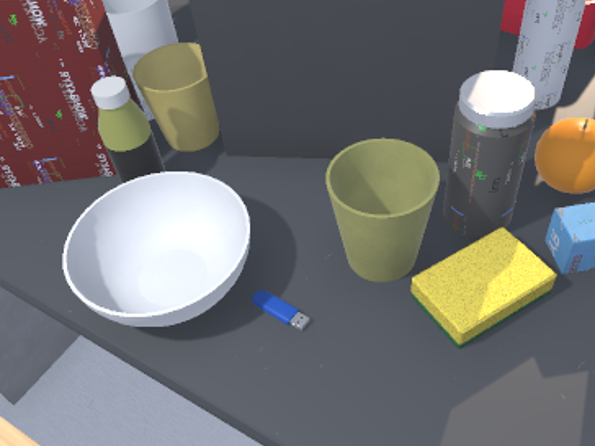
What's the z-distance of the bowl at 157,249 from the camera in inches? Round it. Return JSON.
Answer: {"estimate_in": 23}
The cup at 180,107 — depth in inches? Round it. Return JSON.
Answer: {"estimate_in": 25}
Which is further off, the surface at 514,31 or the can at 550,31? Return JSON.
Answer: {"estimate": "surface at 514,31"}
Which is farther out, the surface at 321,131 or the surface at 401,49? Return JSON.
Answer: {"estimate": "surface at 321,131"}
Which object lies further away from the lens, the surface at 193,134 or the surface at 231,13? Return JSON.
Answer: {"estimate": "surface at 193,134"}
